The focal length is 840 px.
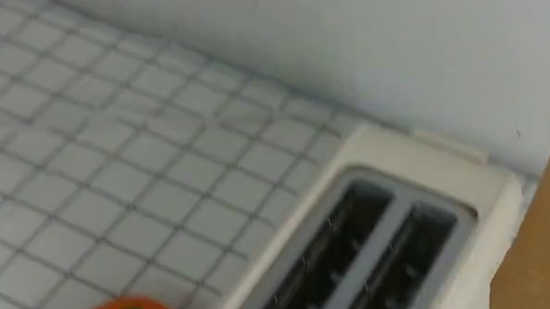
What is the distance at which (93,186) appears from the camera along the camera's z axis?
29.63 inches

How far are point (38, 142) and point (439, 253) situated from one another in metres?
0.432

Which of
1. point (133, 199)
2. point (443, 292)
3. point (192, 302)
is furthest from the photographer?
point (133, 199)

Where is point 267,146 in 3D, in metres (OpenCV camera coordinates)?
(-0.007, -0.007, 0.775)

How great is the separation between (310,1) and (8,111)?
310 mm

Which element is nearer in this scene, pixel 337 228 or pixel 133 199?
pixel 337 228

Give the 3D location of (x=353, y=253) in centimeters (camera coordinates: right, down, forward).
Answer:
(4.8, 6.2, 51.4)

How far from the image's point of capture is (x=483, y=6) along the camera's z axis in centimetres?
64.0

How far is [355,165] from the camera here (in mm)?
557

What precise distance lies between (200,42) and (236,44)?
0.043 m

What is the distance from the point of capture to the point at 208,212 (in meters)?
0.728

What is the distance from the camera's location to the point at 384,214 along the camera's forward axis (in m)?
0.530

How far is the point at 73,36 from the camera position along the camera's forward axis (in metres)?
0.894

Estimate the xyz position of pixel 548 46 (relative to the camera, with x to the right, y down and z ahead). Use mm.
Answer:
(209, -83, 636)

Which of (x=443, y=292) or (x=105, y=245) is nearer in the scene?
(x=443, y=292)

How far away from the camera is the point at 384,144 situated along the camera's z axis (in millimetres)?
570

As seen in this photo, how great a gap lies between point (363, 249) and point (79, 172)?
34.1cm

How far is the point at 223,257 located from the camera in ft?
2.280

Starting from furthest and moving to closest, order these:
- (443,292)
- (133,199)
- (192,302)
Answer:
1. (133,199)
2. (192,302)
3. (443,292)

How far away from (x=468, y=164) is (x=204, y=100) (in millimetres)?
331

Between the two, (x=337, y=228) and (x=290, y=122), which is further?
(x=290, y=122)

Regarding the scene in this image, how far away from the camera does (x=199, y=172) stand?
29.85 inches

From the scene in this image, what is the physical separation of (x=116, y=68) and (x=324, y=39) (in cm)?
23.0
